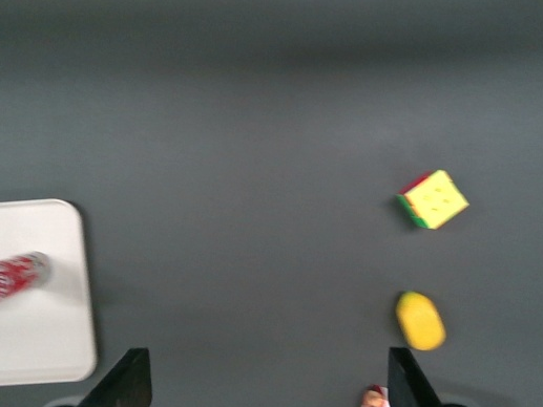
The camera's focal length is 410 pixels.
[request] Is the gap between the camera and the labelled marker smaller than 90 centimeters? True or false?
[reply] The camera can't see the labelled marker from here.
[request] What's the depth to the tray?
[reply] 59.3 centimeters
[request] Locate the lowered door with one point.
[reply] I can't tell, because I don't see any lowered door.
